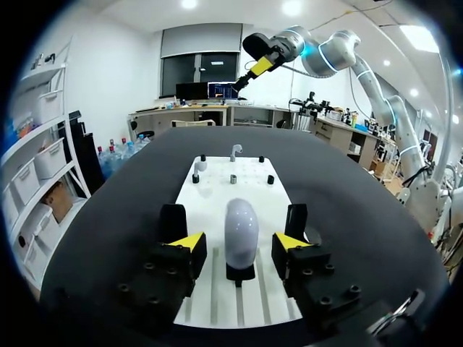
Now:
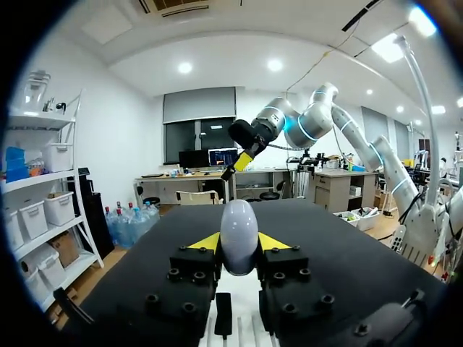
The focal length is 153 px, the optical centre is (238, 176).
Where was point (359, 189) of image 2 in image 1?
[358, 147]
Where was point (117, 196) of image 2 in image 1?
[110, 134]
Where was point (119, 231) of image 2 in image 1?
[112, 169]
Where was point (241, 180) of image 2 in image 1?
[240, 114]
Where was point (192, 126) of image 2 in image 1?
[192, 59]
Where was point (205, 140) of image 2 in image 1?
[204, 75]
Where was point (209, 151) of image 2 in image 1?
[208, 84]
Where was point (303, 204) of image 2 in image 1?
[310, 137]
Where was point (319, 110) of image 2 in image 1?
[343, 43]
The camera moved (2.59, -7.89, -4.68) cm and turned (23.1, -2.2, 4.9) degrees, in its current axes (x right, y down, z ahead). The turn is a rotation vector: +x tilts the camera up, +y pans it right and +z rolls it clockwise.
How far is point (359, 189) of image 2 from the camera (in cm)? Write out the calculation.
Match in image 1: (358, 147)
Lens distortion: too large to triangulate
Depth ≈ 162.0 cm
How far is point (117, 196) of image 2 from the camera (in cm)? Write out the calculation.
Match in image 1: (110, 134)
Lens distortion: too large to triangulate
Depth ≈ 179.0 cm
